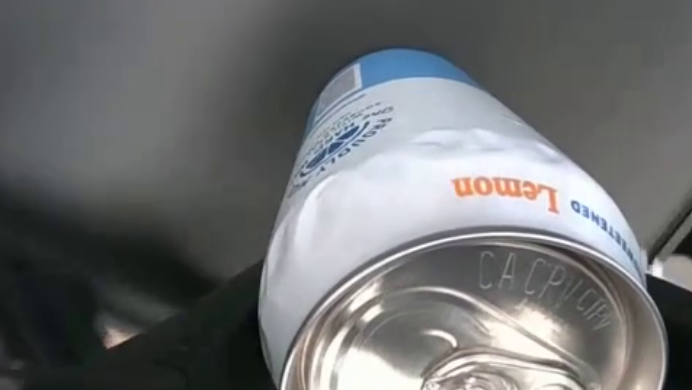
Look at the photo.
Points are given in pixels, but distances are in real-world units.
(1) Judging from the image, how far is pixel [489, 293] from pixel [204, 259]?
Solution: Estimated: 14.6 cm.
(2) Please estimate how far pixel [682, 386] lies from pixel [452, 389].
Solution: I'd say 3.4 cm.
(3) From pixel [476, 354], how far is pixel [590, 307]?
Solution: About 1.8 cm.
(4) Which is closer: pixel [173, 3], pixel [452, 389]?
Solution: Pixel [452, 389] is in front.
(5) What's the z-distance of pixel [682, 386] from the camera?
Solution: The depth is 6.4 cm.
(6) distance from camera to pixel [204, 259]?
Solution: The camera is 19.1 cm from pixel [204, 259].
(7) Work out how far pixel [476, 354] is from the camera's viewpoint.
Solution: That's 7.0 cm.
